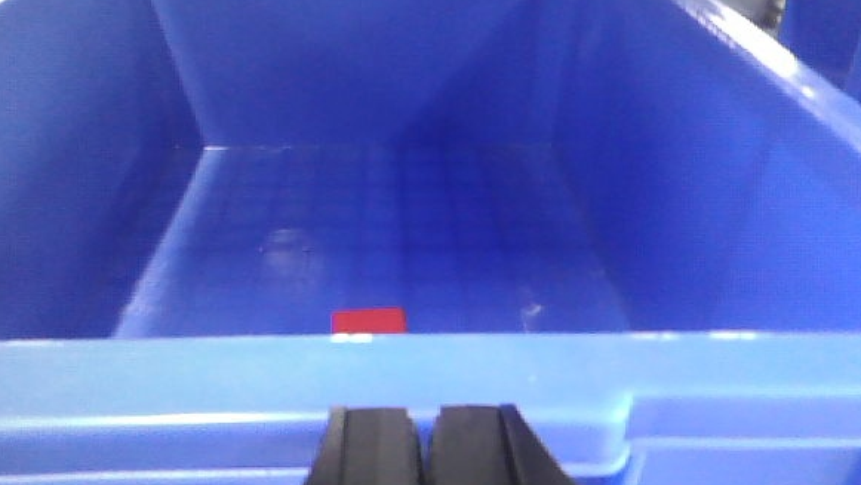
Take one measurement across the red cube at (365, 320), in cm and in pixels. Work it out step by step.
Real size: about 3.7 cm
Edge pixels: (331, 320), (406, 320)
Size in pixels = 406 - 331 = 75 px
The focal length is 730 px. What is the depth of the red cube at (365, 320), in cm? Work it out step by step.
Distance from the camera = focal length * real size / size in pixels = 730 * 3.7 / 75 = 36.0 cm
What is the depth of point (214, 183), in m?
0.549
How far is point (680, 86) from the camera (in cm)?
35.6
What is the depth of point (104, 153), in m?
0.451
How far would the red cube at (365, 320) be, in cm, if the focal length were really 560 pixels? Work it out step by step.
Distance from the camera = focal length * real size / size in pixels = 560 * 3.7 / 75 = 27.6 cm
